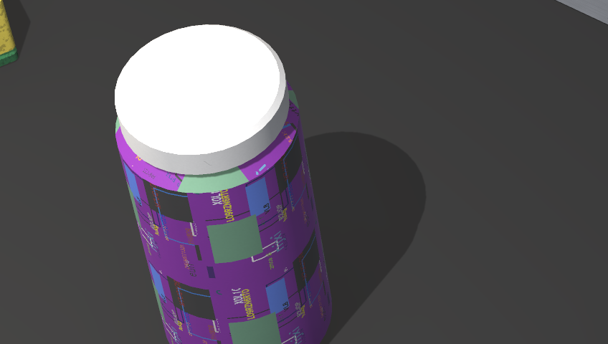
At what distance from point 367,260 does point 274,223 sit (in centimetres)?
11.0

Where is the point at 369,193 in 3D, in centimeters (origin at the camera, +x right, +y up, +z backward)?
(2.7, -0.9, -109.7)

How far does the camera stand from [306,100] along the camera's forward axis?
1.133m

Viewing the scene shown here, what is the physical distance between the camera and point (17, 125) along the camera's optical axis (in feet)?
3.748

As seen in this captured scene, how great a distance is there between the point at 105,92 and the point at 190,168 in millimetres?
215

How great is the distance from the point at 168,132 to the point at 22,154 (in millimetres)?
204

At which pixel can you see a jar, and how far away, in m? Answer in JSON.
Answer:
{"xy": [222, 189], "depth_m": 0.947}

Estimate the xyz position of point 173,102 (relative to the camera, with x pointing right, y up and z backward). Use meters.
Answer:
(-0.046, 0.025, -0.949)

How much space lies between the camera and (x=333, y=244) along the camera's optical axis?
1082 millimetres

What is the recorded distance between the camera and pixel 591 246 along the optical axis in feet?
3.501

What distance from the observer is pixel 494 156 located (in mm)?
1102

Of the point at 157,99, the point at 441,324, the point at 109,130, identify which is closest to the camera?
the point at 157,99

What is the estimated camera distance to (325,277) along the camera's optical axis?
1036 millimetres

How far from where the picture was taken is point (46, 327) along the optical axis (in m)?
1.072

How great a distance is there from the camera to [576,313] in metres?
1.047

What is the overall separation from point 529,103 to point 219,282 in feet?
0.636

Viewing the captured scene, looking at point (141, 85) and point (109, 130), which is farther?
point (109, 130)
